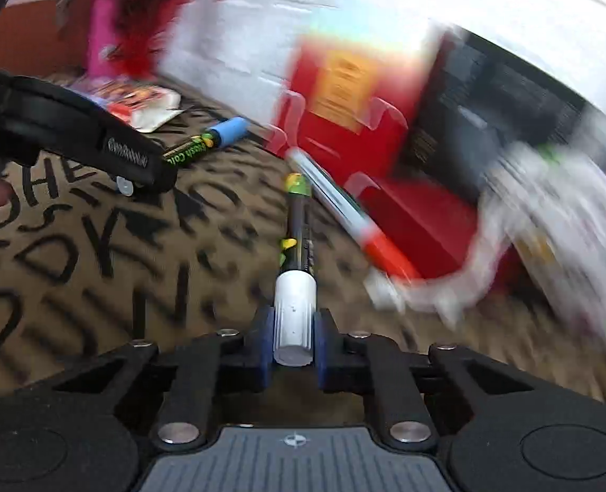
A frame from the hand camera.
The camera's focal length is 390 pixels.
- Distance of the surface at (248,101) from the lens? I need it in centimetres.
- ~37.7 cm
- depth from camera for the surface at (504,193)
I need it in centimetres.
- ~18.8 cm
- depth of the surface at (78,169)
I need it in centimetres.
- ~23.0 cm
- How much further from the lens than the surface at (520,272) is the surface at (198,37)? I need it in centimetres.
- ~17.7 cm
